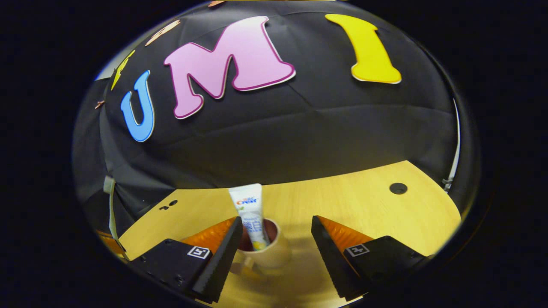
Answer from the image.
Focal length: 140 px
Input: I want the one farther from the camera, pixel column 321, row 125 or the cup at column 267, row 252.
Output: pixel column 321, row 125
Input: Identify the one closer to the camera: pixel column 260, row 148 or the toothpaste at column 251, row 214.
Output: toothpaste at column 251, row 214
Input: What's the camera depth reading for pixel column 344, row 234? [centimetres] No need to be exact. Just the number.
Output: 9
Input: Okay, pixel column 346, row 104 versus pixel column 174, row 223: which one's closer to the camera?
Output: pixel column 346, row 104
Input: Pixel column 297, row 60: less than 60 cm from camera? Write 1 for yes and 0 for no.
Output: 1
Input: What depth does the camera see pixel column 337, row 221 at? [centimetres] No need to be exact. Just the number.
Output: 25
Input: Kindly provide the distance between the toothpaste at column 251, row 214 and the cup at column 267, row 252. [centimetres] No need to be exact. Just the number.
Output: 7
